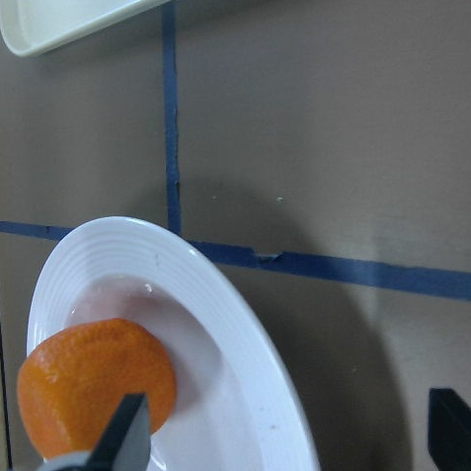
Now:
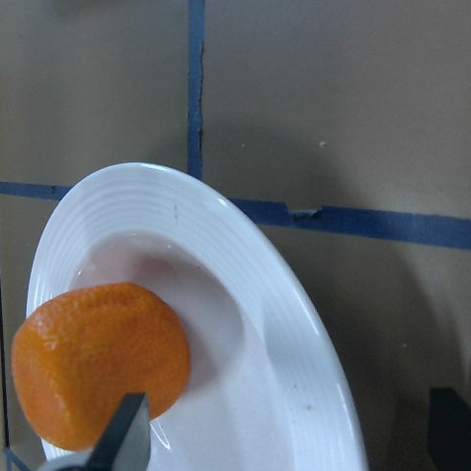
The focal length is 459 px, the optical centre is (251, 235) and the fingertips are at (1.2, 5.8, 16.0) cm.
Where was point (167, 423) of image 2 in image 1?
[158, 441]
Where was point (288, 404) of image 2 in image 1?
[257, 424]
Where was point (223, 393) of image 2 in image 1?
[206, 414]
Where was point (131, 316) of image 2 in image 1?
[122, 349]
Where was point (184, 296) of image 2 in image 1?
[168, 329]
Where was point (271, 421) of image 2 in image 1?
[247, 438]
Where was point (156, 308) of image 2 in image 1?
[144, 341]
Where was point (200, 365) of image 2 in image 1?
[185, 390]
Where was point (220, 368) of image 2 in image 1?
[202, 392]
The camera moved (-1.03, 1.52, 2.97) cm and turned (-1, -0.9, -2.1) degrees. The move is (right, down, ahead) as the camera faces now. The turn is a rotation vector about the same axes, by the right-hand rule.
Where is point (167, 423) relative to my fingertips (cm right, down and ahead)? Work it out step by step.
In image 1: (158, 441)
Lens distortion: small
With the camera's turn undone = (158, 441) rotated by (1, 0.9, 2.1) degrees = (159, 427)
Shift in x = 159 - 167 = -8 px, too small to triangulate
Estimated depth ≈ 23.9 cm
Right of the camera = (x - centre x) · depth / focal length = (167 - 251) · 23.9 / 459 = -4.4 cm
Down from the camera = (y - centre y) · depth / focal length = (423 - 235) · 23.9 / 459 = 9.8 cm
Offset = (right, down, depth) - fingertips = (-4.4, 9.8, 23.9) - (1.2, 5.8, 16.0) = (-5.6, 4.0, 7.9) cm
Would the fingertips close on that exact spot? no
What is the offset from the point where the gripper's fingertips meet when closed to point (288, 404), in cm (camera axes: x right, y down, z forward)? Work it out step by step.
In image 1: (257, 424)
Lens distortion: small
With the camera's turn undone = (257, 424) rotated by (1, 0.9, 2.1) degrees = (257, 415)
Shift in x = 257 - 288 = -31 px
Pixels from centre = 257 - 251 = 6 px
Depth = (focal length · move right - pixels from centre · move ahead) / shift = (459 · (-1.03) - 6 · 2.97) / (-31) = (-472.77 - 17.82) / (-31) = -490.59 / (-31) = 15.8 cm
Right of the camera = (x - centre x) · depth / focal length = (288 - 251) · 15.8 / 459 = 1.3 cm
Down from the camera = (y - centre y) · depth / focal length = (404 - 235) · 15.8 / 459 = 5.8 cm
Offset = (right, down, depth) - fingertips = (1.3, 5.8, 15.8) - (1.2, 5.8, 16.0) = (0.1, 0.0, -0.2) cm
Would the fingertips close on that exact spot? yes
